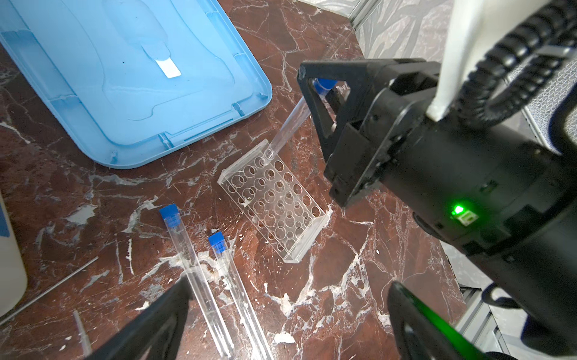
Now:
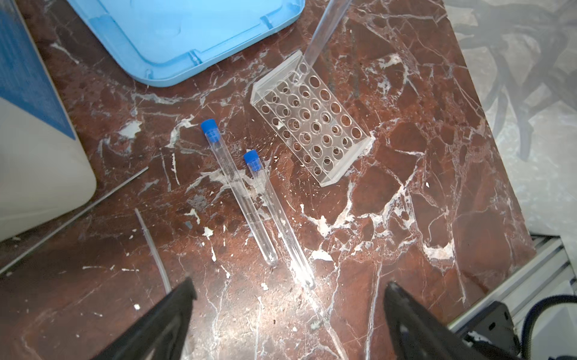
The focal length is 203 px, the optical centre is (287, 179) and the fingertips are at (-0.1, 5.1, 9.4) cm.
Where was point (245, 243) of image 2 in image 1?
[204, 335]
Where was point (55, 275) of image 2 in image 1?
out of view
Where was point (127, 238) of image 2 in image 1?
[56, 350]
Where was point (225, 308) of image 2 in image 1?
out of view
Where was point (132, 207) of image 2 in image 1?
[70, 308]
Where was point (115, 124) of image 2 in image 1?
[63, 209]
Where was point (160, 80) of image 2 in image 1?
[124, 164]
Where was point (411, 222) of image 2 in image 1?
[366, 290]
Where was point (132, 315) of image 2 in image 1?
out of view
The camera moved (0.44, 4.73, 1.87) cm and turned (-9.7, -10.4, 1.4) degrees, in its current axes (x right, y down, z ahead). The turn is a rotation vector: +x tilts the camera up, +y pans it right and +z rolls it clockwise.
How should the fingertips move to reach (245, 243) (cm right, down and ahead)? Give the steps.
Match in image 1: (204, 335)
Lens distortion: small, but non-square pixels can throw off triangulation
Depth ≈ 22.1 cm
Right of the camera ≈ -4.5 cm
Down from the camera ≈ 6.5 cm
From the fingertips = (right, down, depth) - fingertips = (-4.5, 6.5, 22.1) - (-0.1, 5.1, 9.4) = (-4.4, 1.4, 12.7) cm
Between the fingers? no
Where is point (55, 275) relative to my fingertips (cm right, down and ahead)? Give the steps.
Match in image 1: out of view, so can't triangulate
Depth ≈ 17.2 cm
Right of the camera ≈ -19.8 cm
Down from the camera ≈ 7.7 cm
From the fingertips = (right, down, depth) - fingertips = (-19.8, 7.7, 17.2) - (-0.1, 5.1, 9.4) = (-19.7, 2.6, 7.8) cm
Between the fingers? no
